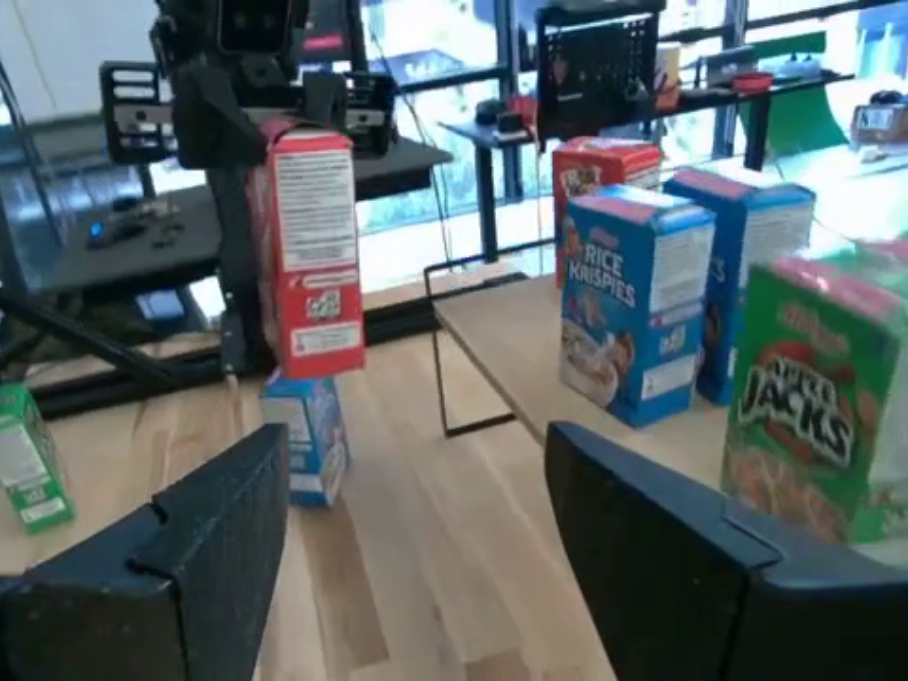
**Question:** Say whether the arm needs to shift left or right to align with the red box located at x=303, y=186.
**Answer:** left

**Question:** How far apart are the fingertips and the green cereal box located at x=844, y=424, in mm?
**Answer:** approximately 191 millimeters

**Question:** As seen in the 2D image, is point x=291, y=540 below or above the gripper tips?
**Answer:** below

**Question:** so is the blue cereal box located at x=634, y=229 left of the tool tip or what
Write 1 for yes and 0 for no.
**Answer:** 0

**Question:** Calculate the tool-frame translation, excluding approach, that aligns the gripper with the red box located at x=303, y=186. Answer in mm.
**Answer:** 41 millimeters to the left, 23 millimeters up

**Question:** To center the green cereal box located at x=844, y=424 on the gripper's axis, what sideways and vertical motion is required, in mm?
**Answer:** 158 millimeters to the right, 48 millimeters down

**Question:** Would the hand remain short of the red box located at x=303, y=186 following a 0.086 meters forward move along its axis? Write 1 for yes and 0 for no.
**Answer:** 1

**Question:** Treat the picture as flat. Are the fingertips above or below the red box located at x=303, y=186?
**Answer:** below

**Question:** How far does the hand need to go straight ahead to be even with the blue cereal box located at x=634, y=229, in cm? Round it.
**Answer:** approximately 22 centimeters

